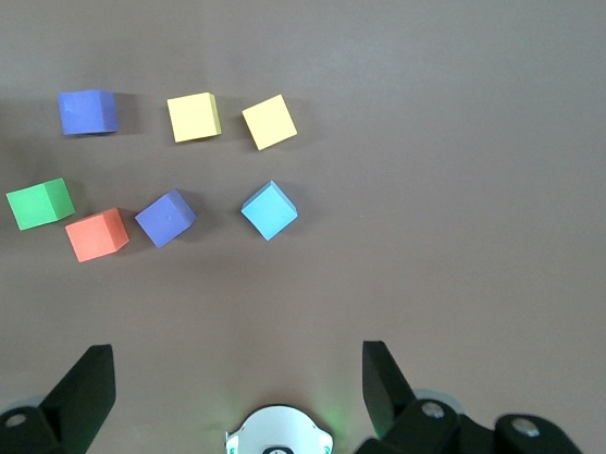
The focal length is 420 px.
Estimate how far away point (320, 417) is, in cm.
74.2
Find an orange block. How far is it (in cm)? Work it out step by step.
Pixel: (98, 235)
Edge pixels: (71, 245), (123, 226)
Size in the image = sqrt((123 - 71)**2 + (245 - 226)**2) = 55 px
Physical size ~ 8.1 cm
Distance = focal length * physical size / size in the image = 420 * 8.1 / 55 = 61.9 cm
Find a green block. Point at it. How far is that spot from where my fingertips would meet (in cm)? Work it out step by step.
Where the fingertips would meet: pixel (239, 350), depth ~ 16.4 cm
Green block: pixel (45, 203), depth ~ 62.2 cm
Ahead = object depth - fingertip depth = 62.2 - 16.4 = 45.8 cm
Right of the fingertips ~ -31.9 cm
Down from the fingertips ~ -5.0 cm
Distance = sqrt(ahead**2 + right**2 + down**2) = sqrt(45.8**2 + (-31.9)**2 + (-5.0)**2) = 56.0 cm
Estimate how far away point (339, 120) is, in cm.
65.4
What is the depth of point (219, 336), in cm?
72.1
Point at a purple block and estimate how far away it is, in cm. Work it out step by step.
Pixel: (169, 216)
Edge pixels: (147, 233), (186, 203)
Size in the image = sqrt((186 - 147)**2 + (233 - 203)**2) = 49 px
Physical size ~ 7.3 cm
Distance = focal length * physical size / size in the image = 420 * 7.3 / 49 = 62.6 cm
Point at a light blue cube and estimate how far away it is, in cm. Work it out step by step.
Pixel: (270, 210)
Edge pixels: (255, 194), (284, 227)
Size in the image = sqrt((284 - 255)**2 + (227 - 194)**2) = 44 px
Physical size ~ 6.5 cm
Distance = focal length * physical size / size in the image = 420 * 6.5 / 44 = 62.0 cm
